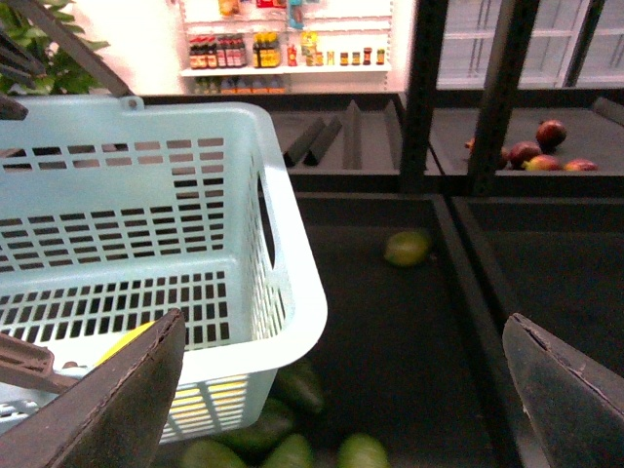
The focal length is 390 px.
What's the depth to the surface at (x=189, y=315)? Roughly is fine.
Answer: Looks like 0.42 metres.
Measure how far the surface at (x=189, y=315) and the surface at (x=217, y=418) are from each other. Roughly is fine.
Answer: Somewhere around 0.14 metres.
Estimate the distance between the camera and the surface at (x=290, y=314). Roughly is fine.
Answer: Its depth is about 0.21 metres.
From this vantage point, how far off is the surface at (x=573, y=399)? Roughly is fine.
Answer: Roughly 0.08 metres.
